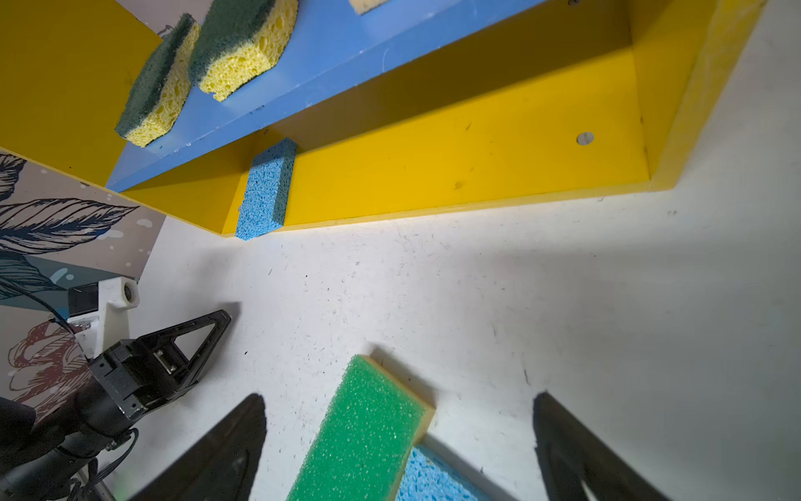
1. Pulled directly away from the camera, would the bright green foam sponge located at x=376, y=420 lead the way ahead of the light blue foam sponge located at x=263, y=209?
no
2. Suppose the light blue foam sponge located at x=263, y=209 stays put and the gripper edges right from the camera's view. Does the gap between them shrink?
no
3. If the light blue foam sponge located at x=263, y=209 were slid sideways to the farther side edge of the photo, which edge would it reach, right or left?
right
